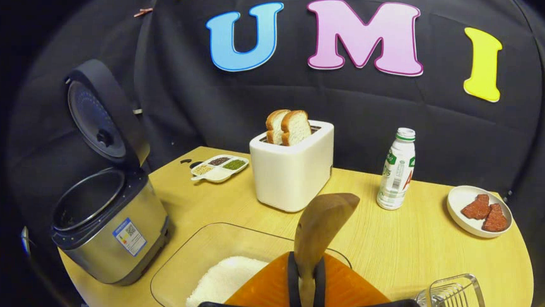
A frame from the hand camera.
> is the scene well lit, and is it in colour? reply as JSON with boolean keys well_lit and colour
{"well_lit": true, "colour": true}
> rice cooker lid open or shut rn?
The rice cooker lid is open.
> For this photo, is the spot at pixel (404, 238) or the spot at pixel (395, 105) closer to the camera?
the spot at pixel (404, 238)
> Between the spot at pixel (386, 138) and the smooth wooden spoon located at (322, 226), what's closest to the camera?
the smooth wooden spoon located at (322, 226)
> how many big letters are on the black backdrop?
There are three big letters on the backdrop.
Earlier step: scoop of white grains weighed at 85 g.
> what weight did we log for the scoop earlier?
The scoop was logged at 85 g.
> Check whether the distance from the camera to the pale woodgrain table located at (405, 244) exceeds 20 inches.
no
